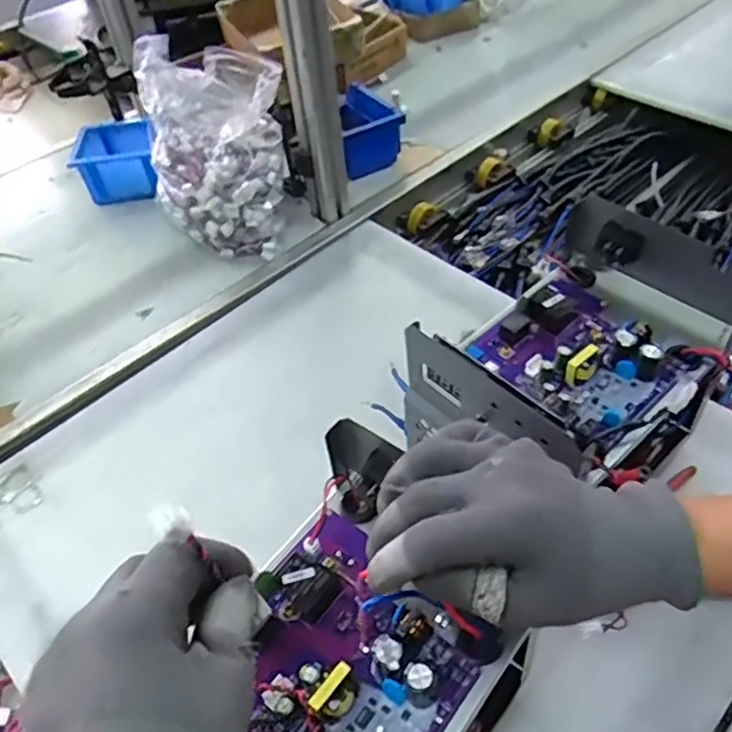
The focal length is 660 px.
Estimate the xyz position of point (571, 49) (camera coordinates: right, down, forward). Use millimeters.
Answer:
(416, -639, 1333)

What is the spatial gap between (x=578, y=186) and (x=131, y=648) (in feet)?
2.746

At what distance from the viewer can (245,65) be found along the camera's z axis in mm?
743

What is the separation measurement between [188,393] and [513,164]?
0.575 m

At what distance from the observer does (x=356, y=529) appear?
1.387ft

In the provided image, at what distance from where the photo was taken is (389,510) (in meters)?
0.334

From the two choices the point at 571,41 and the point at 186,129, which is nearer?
the point at 186,129

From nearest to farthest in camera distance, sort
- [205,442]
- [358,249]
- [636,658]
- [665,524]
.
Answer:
[665,524] < [636,658] < [205,442] < [358,249]

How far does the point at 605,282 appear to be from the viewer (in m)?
0.555

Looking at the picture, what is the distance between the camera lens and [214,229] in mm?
776

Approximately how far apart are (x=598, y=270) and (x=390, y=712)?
38.5cm

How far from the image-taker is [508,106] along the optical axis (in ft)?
4.911

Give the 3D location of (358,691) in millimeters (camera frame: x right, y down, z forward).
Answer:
(-4, 170, 345)

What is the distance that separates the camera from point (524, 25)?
1.285m

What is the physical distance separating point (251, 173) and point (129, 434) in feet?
1.073

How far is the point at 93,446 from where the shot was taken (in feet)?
2.182

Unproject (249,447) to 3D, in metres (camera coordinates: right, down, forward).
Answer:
(-0.118, 0.082, 0.666)

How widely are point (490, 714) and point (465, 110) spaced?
131.8 cm

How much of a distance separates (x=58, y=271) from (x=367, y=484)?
0.671 m

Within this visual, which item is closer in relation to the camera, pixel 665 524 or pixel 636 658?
pixel 665 524

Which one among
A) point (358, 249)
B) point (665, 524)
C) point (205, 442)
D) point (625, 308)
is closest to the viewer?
point (665, 524)

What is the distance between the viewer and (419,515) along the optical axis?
320 mm

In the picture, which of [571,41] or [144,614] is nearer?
[144,614]
